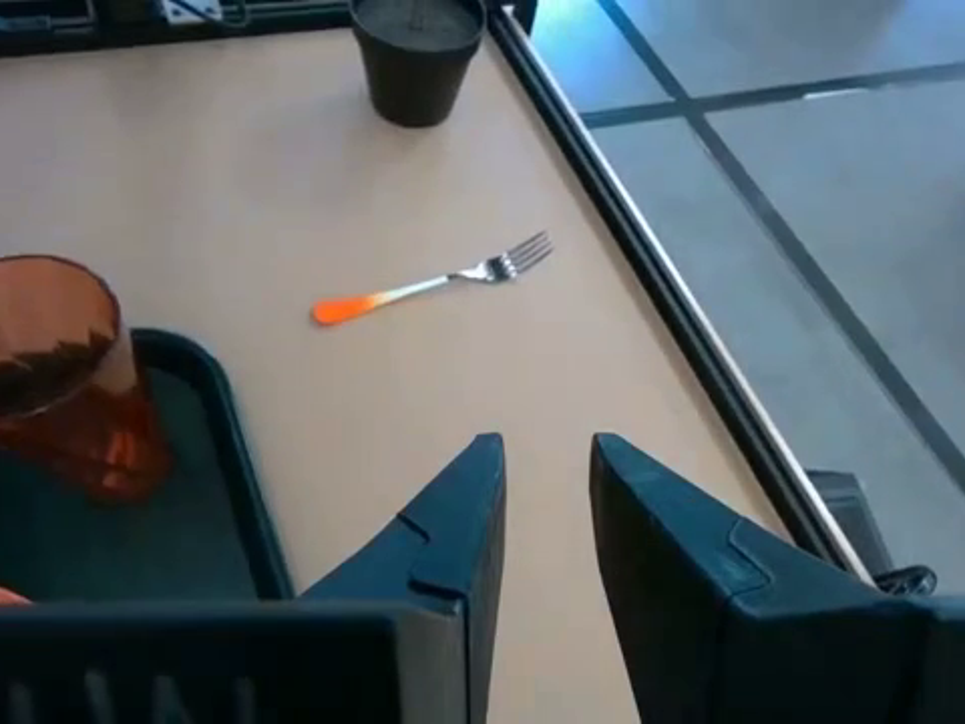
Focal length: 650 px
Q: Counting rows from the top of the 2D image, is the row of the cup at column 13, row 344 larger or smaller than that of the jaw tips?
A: smaller
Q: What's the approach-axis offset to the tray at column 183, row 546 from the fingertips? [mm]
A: approx. 248 mm
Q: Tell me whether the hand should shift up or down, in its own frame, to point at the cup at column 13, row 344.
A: down
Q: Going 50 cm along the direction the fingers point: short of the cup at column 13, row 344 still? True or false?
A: false
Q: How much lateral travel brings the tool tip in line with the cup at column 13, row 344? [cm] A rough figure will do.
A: left 27 cm
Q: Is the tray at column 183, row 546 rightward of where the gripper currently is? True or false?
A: false
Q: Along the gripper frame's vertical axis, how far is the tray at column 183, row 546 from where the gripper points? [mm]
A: down 197 mm
